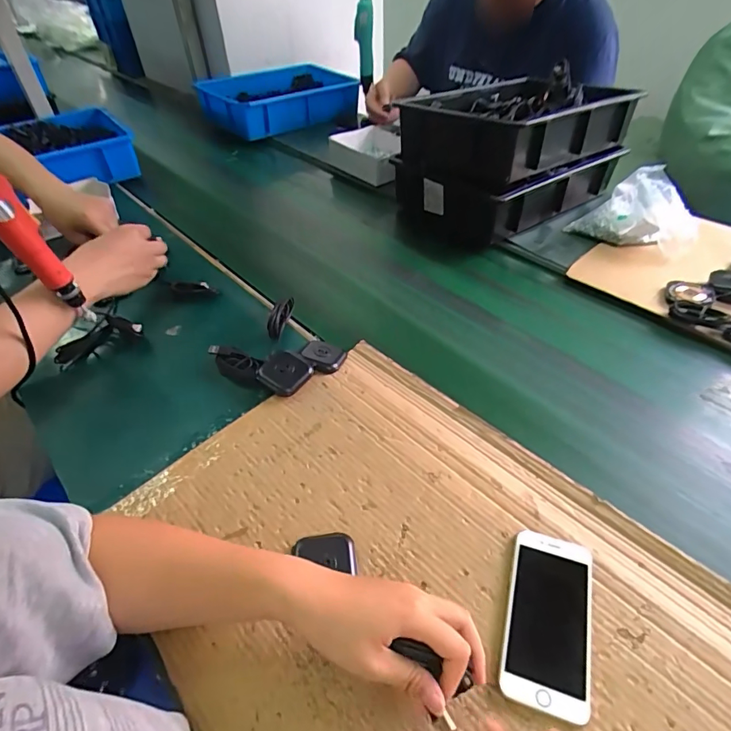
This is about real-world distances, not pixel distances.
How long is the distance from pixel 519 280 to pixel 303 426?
0.450 m

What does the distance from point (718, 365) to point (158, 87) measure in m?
1.952

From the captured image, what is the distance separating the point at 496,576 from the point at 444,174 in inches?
26.65

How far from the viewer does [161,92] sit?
1.637 m

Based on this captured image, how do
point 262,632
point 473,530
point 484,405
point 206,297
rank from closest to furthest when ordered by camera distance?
point 262,632
point 473,530
point 484,405
point 206,297

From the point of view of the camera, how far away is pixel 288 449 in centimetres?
50.8

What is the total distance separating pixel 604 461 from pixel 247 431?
414mm

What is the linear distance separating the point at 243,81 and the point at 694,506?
1503mm

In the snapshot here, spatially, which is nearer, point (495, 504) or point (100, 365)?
point (495, 504)

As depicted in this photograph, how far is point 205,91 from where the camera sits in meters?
1.256

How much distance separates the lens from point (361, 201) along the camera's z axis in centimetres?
106.3

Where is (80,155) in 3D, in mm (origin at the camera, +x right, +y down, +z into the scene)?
(-624, -460, 991)

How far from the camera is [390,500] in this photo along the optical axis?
0.462m

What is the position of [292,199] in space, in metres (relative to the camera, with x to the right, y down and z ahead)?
(-0.164, -0.370, 1.010)

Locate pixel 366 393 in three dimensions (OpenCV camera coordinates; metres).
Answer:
(0.002, 0.035, 0.568)

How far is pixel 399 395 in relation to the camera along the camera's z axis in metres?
0.571

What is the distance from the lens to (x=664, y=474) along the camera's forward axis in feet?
1.640

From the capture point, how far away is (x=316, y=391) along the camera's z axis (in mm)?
564

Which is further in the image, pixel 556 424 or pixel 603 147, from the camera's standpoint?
pixel 603 147

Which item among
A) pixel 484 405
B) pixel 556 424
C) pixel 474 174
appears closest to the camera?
pixel 556 424

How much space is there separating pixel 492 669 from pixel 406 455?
206mm

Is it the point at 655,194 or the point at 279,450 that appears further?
the point at 655,194

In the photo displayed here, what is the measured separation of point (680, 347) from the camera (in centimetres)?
63.1
